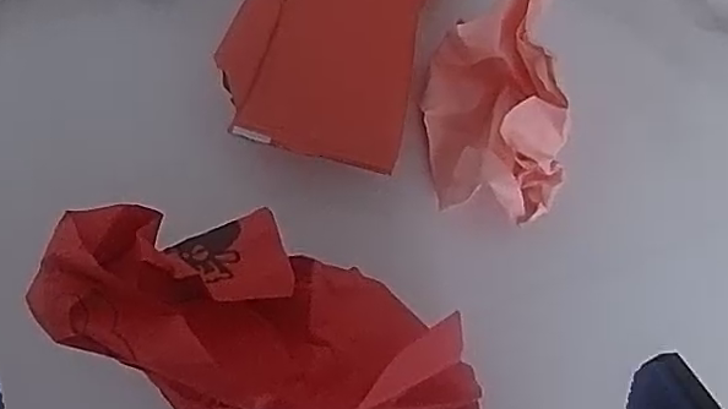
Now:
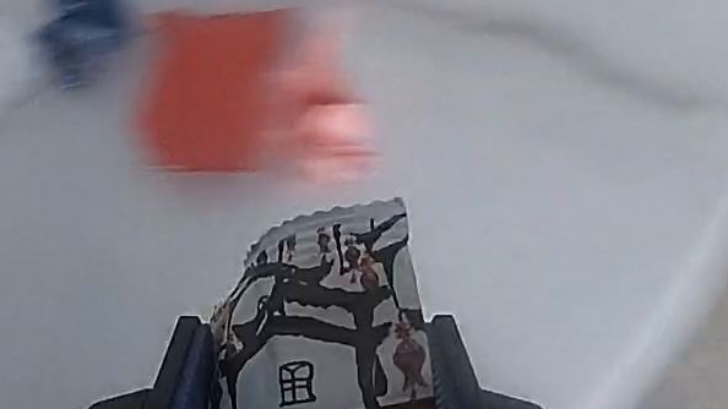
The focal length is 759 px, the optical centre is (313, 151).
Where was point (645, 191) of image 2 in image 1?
out of view
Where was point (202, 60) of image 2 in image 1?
out of view
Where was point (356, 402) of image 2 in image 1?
moved
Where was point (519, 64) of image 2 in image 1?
out of view
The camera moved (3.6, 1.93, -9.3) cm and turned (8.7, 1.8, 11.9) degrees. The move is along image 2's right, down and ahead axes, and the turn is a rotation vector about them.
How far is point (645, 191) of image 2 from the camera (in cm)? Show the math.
Match in image 1: out of view, so can't triangulate
Depth ≈ 24.7 cm
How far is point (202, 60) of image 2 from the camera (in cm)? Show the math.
Match in image 1: out of view, so can't triangulate
Depth ≈ 27.9 cm
